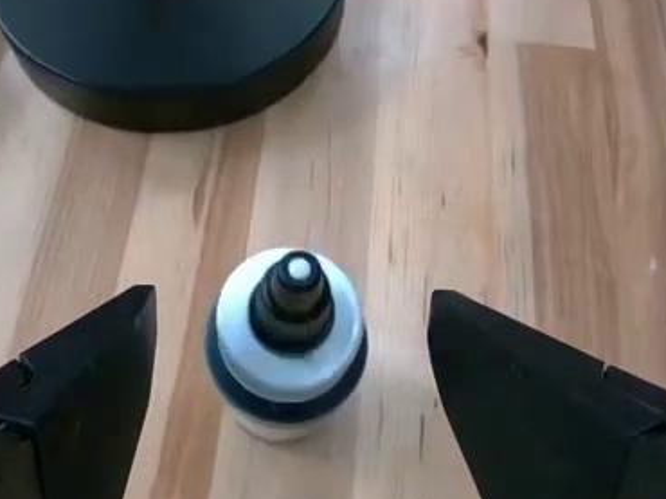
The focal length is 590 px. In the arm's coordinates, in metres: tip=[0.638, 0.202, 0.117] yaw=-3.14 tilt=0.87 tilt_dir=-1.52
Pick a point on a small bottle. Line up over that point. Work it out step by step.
Small bottle: pixel (301, 359)
Where the gripper would land: (303, 355)
Gap right in the image ≈ -0.001 m
Gap up in the image ≈ 0.000 m
Image right, in the arm's axes = (cos(yaw), sin(yaw)) = (cos(-3.14), sin(-3.14)) = (-1.000, -0.002)
Image up, in the arm's axes = (-sin(yaw), cos(yaw)) = (0.002, -1.000)
Move = gap right · image right + gap up · image up = -0.001 · (-1.000, -0.002) + 0.000 · (0.002, -1.000) = (0.001, 0.000) m
New position = tip + move = (0.638, 0.202) + (0.001, 0.000) = (0.639, 0.202) m
Length of the move = √(0.001² + 0.000²) = 0.001 m
Lined up already (within 0.02 m)? 0.001 < 0.02, so yes
